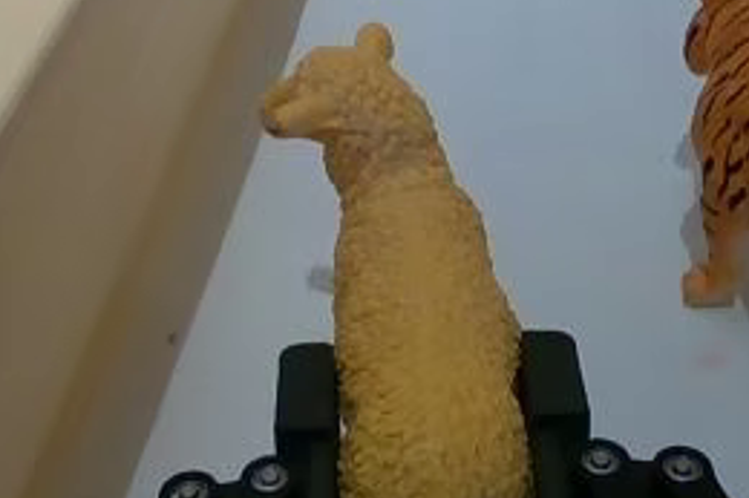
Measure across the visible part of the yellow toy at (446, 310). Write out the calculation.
Physical span ≈ 2.6 cm
Endpoints: (336, 333), (506, 298)
Apparent span = sqrt((506 - 336)^2 + (333 - 298)^2) = 174 px
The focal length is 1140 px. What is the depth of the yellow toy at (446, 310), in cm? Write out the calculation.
Depth = focal length * physical span / apparent span = 1140 * 2.6 / 174 = 17.0 cm
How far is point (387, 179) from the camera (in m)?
0.18
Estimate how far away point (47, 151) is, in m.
0.17
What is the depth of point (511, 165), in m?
0.26
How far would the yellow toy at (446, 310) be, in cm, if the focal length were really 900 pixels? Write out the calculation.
Depth = focal length * physical span / apparent span = 900 * 2.6 / 174 = 13.4 cm
